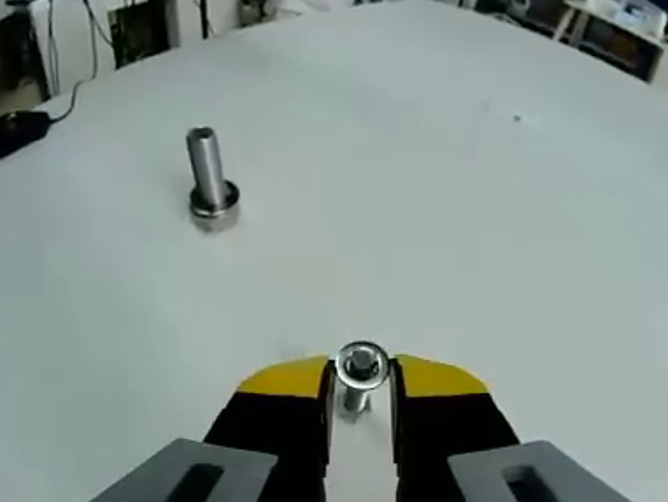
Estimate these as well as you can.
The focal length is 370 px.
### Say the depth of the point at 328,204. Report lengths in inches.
The depth is 10.3 in.

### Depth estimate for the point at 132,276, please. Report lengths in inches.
Roughly 8.3 in.

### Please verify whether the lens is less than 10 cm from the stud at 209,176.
no

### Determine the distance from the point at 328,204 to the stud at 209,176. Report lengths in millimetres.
Straight line: 87 mm.

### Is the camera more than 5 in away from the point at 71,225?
yes

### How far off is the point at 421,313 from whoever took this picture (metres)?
Close to 0.204 m.

